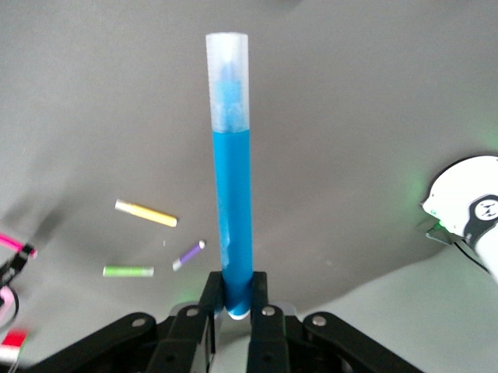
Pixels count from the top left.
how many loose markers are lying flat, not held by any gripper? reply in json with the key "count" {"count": 3}
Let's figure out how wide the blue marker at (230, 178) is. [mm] 15 mm
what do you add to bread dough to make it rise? yeast
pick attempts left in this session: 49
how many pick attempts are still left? there are 49 pick attempts left.
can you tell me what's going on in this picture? a black gripper is holding a blue marker upright, with a few other colourful markers lying around behind it.
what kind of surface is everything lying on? a plain grey surface
